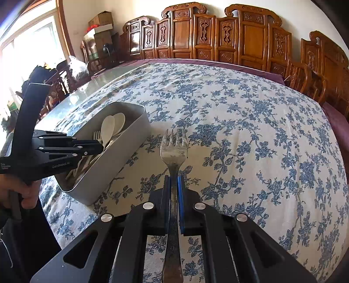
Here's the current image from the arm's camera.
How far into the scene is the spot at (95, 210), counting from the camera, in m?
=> 0.172m
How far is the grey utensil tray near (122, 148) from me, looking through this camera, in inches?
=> 8.2in
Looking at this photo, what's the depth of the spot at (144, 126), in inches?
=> 9.5in
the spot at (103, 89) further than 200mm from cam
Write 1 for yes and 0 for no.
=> 1
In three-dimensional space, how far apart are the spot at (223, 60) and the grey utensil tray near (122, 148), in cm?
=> 122.6cm
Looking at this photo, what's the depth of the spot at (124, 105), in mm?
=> 279mm
